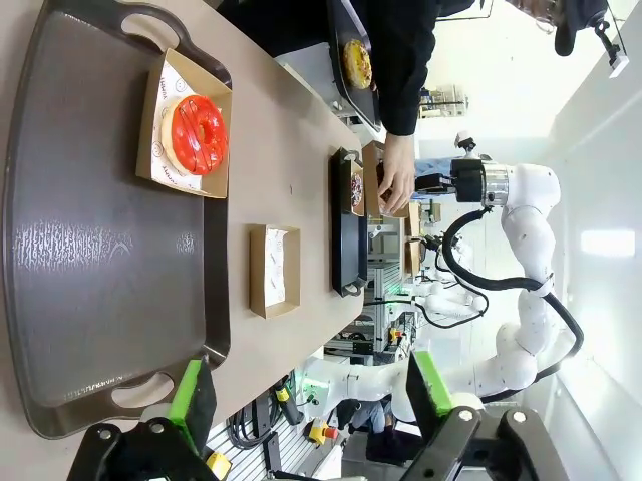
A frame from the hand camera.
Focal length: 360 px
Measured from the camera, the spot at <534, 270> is 61.9 centimetres away.
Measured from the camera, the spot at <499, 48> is 411.3 centimetres away.
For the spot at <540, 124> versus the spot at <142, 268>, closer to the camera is the spot at <142, 268>.
